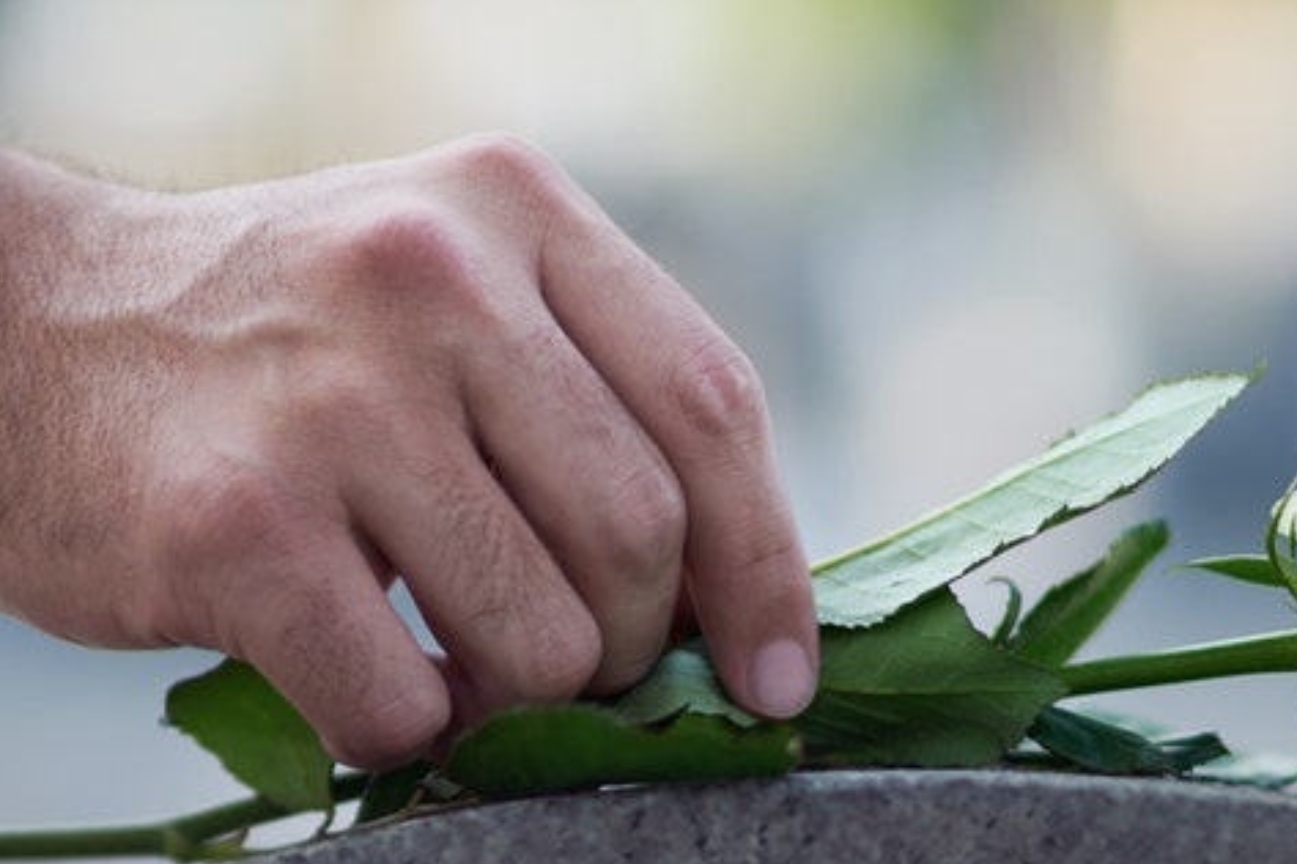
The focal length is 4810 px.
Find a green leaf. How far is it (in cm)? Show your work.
Location: (1021, 503)
Edge pixels: (821, 610), (1249, 379)
Span in the image = √((1249 − 821)² + (610 − 379)²) = 486 px
Actual span ≈ 6.5 cm
Depth = focal length × actual span / span in the image = 4810 × 6.5 / 486 = 64.3 cm
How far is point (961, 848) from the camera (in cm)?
60.7
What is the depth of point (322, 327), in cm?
62.1
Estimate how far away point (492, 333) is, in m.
0.614
